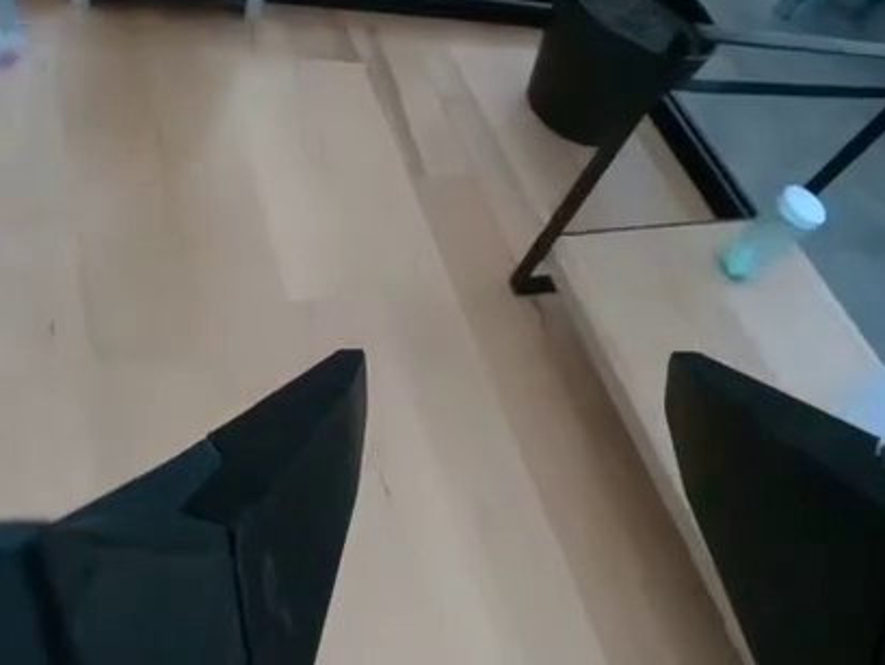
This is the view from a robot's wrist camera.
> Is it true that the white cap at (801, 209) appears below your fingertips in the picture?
No.
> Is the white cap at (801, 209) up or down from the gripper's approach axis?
Shift down.
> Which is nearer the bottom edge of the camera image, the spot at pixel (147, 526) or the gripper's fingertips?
The spot at pixel (147, 526) is closer to the bottom edge than the gripper's fingertips.
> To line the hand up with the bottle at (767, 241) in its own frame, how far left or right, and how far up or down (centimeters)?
Shift 17.0 centimeters right and 6.9 centimeters down.
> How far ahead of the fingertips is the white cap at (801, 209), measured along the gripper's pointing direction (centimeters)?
27.1 centimeters more.
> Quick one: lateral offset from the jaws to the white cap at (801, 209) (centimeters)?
Best guess: 18.0 centimeters right.
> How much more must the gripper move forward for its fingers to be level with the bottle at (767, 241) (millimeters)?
284 millimeters.
